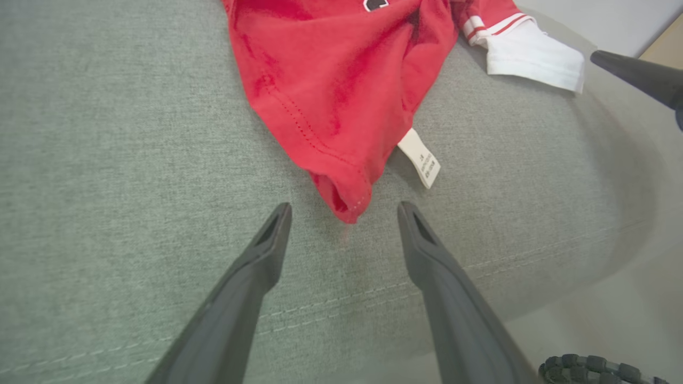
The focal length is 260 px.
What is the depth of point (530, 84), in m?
0.25
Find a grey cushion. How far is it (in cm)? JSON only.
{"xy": [107, 187], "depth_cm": 11.1}
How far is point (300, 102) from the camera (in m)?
0.14
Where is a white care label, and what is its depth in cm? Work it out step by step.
Location: (421, 157)
Edges: (405, 135), (435, 179)
Size in the image = sqrt((435 - 405)^2 + (179 - 135)^2) = 53 px
Real size: about 3.4 cm
Distance from the camera = focal length * real size / size in the image = 260 * 3.4 / 53 = 16.7 cm
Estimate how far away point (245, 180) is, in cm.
12.9
